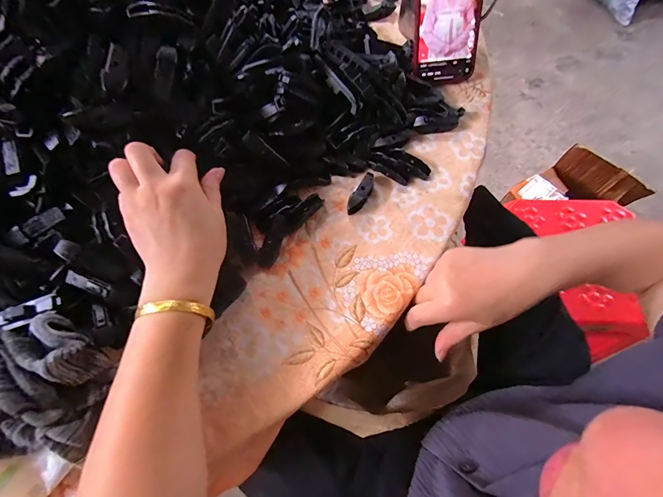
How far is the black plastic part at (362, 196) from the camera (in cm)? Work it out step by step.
Edge pixels: (374, 176), (347, 213)
True span ~ 4.9 cm
Span in the image = sqrt((374 - 347)**2 + (213 - 176)**2) = 46 px
Focal length ~ 330 px
Distance = focal length * true span / span in the image = 330 * 4.9 / 46 = 35.2 cm
